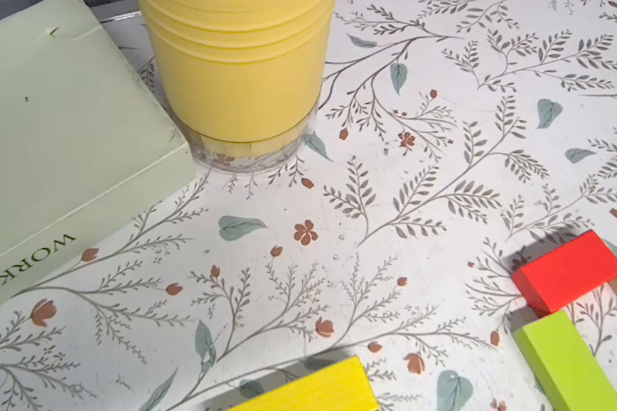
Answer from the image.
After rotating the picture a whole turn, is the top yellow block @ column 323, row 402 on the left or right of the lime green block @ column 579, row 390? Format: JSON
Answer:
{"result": "left"}
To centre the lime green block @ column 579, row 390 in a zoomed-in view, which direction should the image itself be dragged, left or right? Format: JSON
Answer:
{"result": "left"}
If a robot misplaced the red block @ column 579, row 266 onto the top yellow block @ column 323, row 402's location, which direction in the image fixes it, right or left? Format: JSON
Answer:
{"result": "right"}
